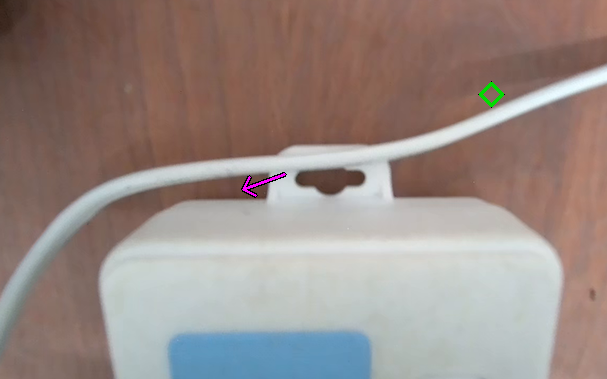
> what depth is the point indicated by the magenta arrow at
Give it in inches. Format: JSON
{"value_in": 3}
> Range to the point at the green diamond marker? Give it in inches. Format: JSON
{"value_in": 3}
